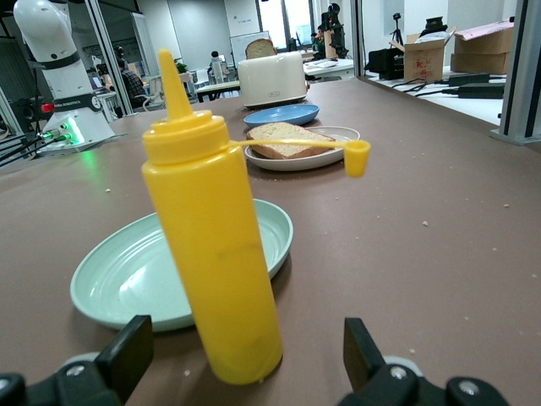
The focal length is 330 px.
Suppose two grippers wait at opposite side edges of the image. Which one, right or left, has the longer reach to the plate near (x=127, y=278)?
right
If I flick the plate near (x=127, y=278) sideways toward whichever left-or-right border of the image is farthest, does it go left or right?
right
